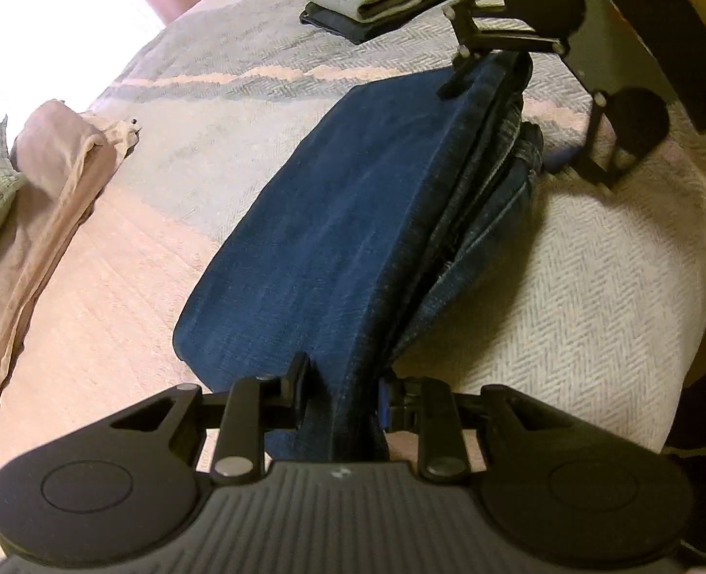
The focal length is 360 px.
Operator: Is point [235, 417] further away from the camera than point [229, 174]? (yes/no)
Robot: No
Operator: I'm trying to figure out if point [548, 92] or point [65, 265] is closer to the camera. Which?
Robot: point [548, 92]
Operator: What's the distance to point [507, 525] from the camera position in inches?
Robot: 1.7
Operator: depth of point [198, 196]
Measure in inches.
Robot: 16.9
Operator: Distance of point [639, 423] from the lens in inches?
Robot: 7.1
